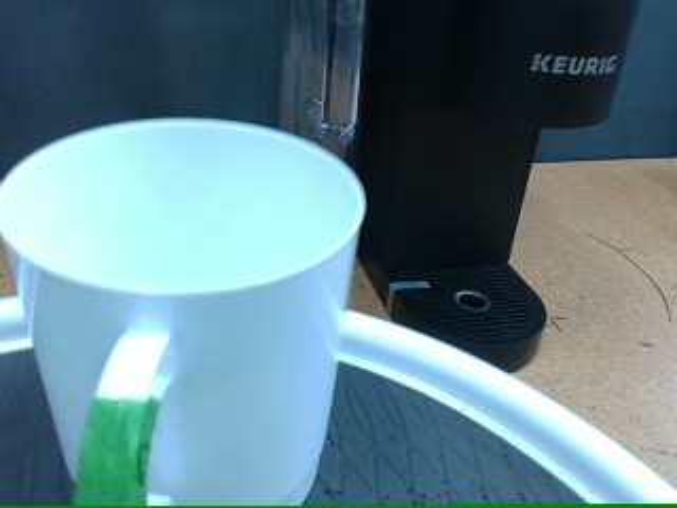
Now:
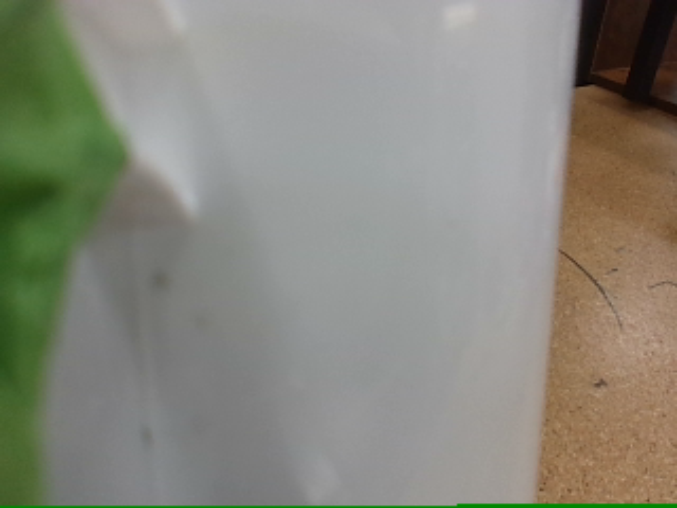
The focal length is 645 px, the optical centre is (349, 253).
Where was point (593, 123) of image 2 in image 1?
out of view
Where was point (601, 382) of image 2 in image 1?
[648, 344]
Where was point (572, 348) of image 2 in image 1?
[633, 324]
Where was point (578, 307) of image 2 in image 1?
[644, 304]
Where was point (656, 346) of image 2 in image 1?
out of view
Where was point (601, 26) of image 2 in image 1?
out of view
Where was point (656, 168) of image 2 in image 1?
out of view
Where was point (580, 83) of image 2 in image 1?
out of view
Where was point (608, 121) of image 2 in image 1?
out of view
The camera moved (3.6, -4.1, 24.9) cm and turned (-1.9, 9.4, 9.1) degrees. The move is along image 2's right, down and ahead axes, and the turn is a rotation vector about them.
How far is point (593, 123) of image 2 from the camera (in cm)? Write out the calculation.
Same point in image 1: out of view, so can't triangulate
Estimated depth ~ 67.0 cm
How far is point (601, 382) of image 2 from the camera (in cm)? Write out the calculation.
Same point in image 1: (648, 344)
Lens distortion: small
Corrected for the turn = (648, 344) rotated by (1.9, -9.4, -9.1) degrees = (535, 280)
Disparity in y = 280 - 382 = -102 px
Pixels from centre = 280 - 253 = 27 px
Depth = (focal length * move down - pixels from centre * move ahead) / disparity = (645 * (-4.1) - 27 * 24.9) / (-102) = (-2644.5 - 672.3) / (-102) = -3316.8 / (-102) = 32.5 cm
